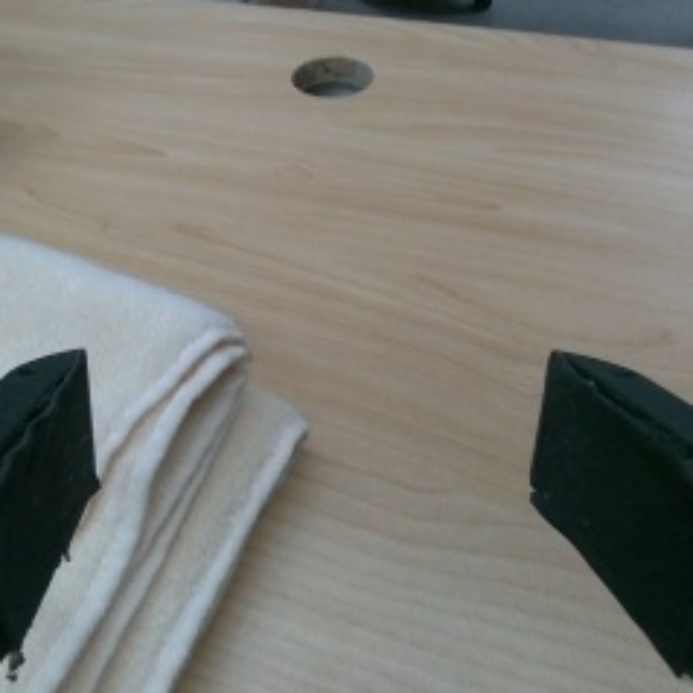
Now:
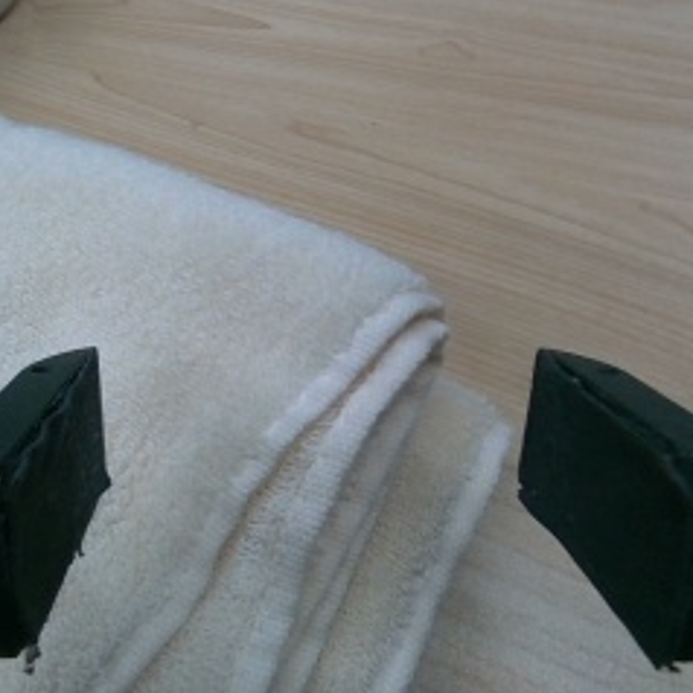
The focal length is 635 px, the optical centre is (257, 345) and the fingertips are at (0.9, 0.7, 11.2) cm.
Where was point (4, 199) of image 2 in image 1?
out of view
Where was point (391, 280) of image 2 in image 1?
[205, 320]
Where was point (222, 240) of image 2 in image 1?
[102, 299]
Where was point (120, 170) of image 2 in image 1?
[37, 257]
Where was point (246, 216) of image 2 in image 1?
[118, 284]
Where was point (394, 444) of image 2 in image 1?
[214, 427]
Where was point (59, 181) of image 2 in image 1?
out of view
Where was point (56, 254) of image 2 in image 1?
out of view
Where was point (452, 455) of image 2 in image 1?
[260, 438]
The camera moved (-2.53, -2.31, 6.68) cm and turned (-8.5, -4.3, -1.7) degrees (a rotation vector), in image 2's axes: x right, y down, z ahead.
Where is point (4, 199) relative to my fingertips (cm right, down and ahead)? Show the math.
In image 1: out of view, so can't triangulate
Depth by eye ≈ 14.2 cm
Right of the camera = (x − centre x) × depth / focal length = (4 − 257) × 14.2 / 635 = -5.7 cm
Down from the camera = (y − centre y) × depth / focal length = (199 − 345) × 14.2 / 635 = -3.3 cm
From the fingertips = (right, down, depth) − fingertips = (-5.7, -3.3, 14.2) − (0.9, 0.7, 11.2) = (-6.6, -4.0, 3.0) cm
Between the fingers? no
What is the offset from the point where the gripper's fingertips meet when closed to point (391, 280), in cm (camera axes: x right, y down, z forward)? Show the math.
In image 1: (205, 320)
Lens distortion: small
Corrected for the turn = (205, 320) rotated by (8.5, 4.3, 1.7) degrees = (255, 224)
Disparity in x = 255 − 391 = -136 px
Pixels from centre = 255 − 257 = -2 px
Depth = (focal length × move right − pixels from centre × move ahead) / disparity = (635 × (-2.53) − (-2) × 6.68) / (-136) = (-1606.55 − (-13.36)) / (-136) = -1593.19 / (-136) = 11.7 cm
Right of the camera = (x − centre x) × depth / focal length = (391 − 257) × 11.7 / 635 = 2.5 cm
Down from the camera = (y − centre y) × depth / focal length = (280 − 345) × 11.7 / 635 = -1.2 cm
From the fingertips = (right, down, depth) − fingertips = (2.5, -1.2, 11.7) − (0.9, 0.7, 11.2) = (1.6, -1.9, 0.5) cm
Between the fingers? maybe
